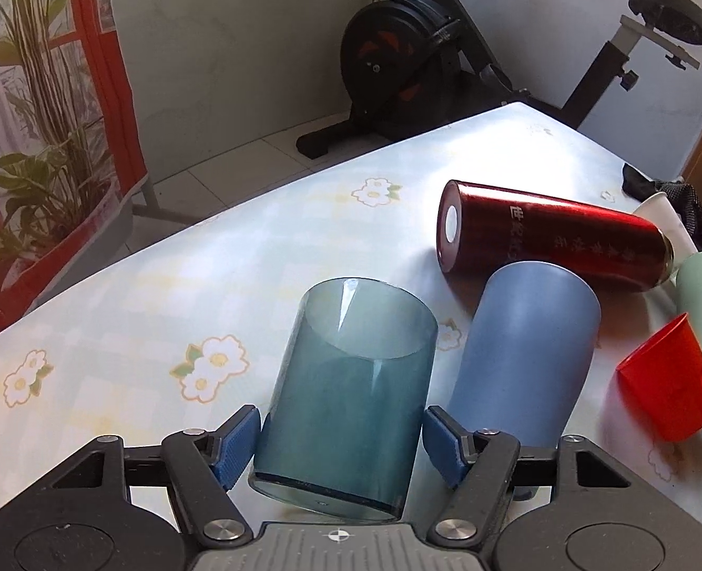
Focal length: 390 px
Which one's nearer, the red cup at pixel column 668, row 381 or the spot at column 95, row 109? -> the red cup at pixel column 668, row 381
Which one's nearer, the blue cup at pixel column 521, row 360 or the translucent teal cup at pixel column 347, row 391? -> the translucent teal cup
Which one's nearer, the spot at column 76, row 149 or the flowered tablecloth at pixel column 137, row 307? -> the flowered tablecloth at pixel column 137, row 307
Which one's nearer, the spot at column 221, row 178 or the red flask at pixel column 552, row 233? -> the red flask at pixel column 552, row 233
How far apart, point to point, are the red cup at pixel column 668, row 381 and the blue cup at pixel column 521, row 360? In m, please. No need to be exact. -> ~0.12 m
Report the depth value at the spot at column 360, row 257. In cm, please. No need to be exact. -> ~27 cm
